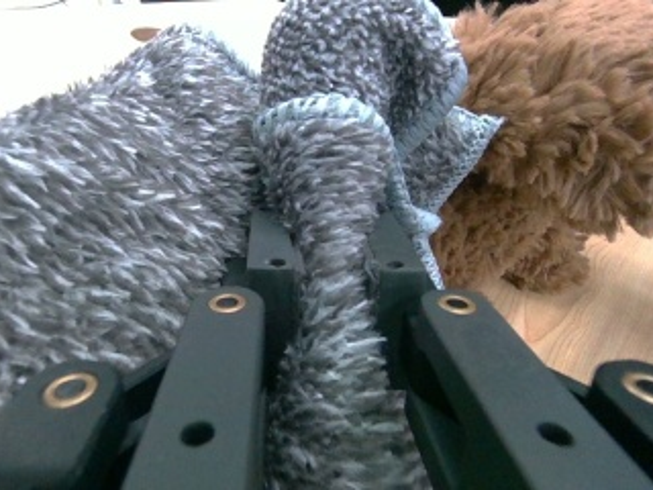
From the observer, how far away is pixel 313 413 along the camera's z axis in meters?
0.080

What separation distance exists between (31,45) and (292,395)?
0.405 meters

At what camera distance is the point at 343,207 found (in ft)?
0.320

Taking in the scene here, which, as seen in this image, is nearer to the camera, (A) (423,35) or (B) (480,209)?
(A) (423,35)

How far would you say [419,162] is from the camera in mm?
162

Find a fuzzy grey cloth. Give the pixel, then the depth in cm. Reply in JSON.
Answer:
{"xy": [62, 205], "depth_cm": 9.7}

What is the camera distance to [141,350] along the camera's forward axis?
8.4cm

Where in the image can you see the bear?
(592, 123)

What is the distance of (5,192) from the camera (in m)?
0.092

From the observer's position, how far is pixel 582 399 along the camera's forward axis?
0.223 feet

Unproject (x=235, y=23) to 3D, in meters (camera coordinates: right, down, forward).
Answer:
(-0.106, -0.258, 0.507)

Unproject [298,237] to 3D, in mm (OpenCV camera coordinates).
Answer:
(-6, -2, 97)

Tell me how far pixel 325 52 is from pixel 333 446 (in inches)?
3.70

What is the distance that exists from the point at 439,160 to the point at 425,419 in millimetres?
111

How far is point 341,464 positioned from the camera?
77 millimetres

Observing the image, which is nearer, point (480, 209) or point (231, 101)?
point (231, 101)

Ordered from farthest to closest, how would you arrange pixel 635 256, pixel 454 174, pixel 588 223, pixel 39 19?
pixel 39 19, pixel 635 256, pixel 588 223, pixel 454 174

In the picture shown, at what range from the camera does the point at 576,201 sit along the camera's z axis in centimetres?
20.1

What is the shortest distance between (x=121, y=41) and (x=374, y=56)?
1.206 ft
